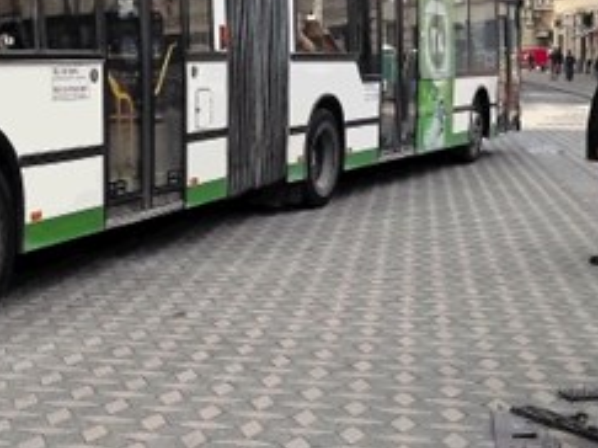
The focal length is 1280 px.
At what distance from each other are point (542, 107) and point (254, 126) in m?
29.5

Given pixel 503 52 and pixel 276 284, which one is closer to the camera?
pixel 276 284

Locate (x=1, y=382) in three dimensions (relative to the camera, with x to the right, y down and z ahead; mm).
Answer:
(-1524, 819, 6479)

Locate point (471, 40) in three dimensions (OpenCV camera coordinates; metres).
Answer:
(2.46, -2.66, 18.99)

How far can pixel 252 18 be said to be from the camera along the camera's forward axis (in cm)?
1212

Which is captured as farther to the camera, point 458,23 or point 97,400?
point 458,23

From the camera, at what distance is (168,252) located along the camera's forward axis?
1097 centimetres

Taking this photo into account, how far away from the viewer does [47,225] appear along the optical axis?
28.3 ft

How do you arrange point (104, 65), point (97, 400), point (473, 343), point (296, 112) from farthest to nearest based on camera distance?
point (296, 112), point (104, 65), point (473, 343), point (97, 400)

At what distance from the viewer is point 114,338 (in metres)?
7.56

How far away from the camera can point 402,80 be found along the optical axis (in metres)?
16.3

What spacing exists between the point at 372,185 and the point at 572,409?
34.6ft

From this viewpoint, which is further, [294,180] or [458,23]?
[458,23]

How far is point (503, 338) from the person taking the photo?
7.80m

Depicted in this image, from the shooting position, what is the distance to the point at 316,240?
11752mm

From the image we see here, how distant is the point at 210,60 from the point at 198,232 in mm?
1840

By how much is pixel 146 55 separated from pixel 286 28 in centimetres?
330

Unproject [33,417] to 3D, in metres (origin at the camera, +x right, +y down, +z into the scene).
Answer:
(-1.23, 0.90, 5.89)

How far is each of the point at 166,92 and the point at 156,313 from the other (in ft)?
8.61

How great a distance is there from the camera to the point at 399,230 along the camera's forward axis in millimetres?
12468

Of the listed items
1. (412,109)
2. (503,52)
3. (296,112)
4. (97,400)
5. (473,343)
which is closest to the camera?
(97,400)

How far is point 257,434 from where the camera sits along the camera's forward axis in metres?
5.76

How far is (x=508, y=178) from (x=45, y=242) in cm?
1017
